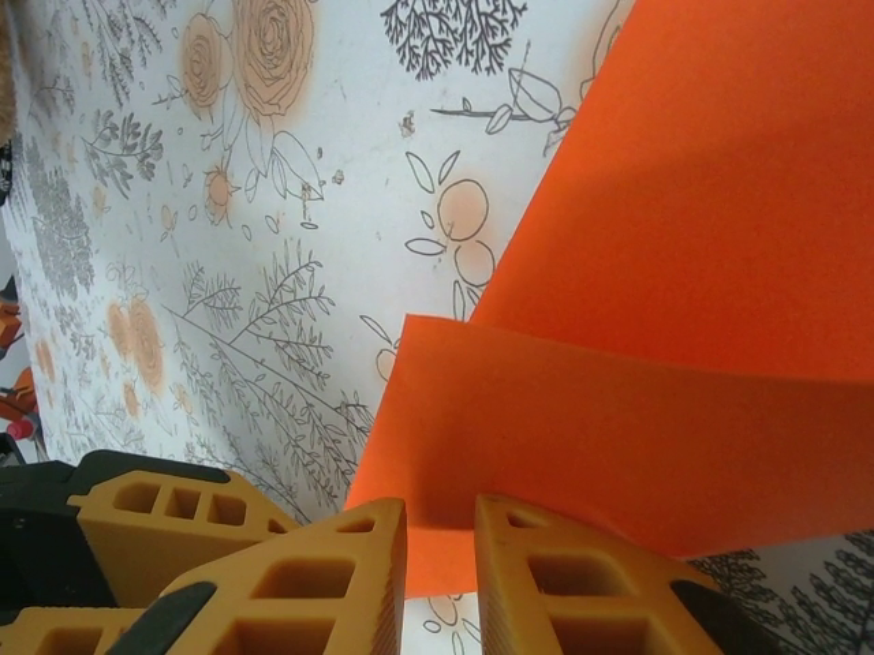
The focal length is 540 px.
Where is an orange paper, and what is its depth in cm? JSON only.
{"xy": [657, 378], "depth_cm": 6.5}
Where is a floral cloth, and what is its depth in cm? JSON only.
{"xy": [256, 180], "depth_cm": 15.2}
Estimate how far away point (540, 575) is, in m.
0.07
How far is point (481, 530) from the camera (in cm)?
8.3
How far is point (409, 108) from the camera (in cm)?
10.6
